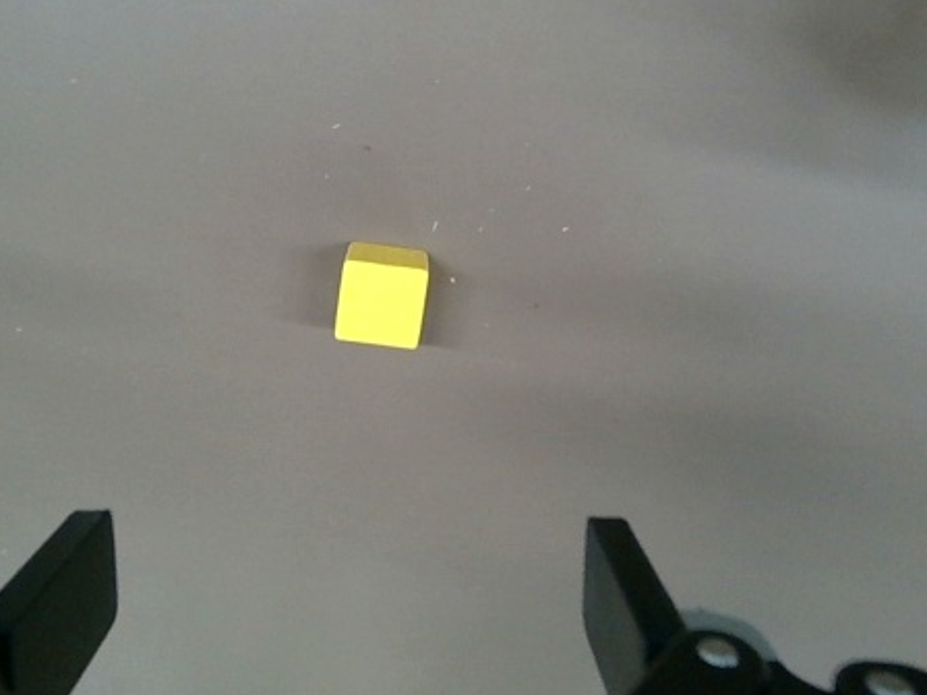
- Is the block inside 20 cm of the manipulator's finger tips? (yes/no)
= No
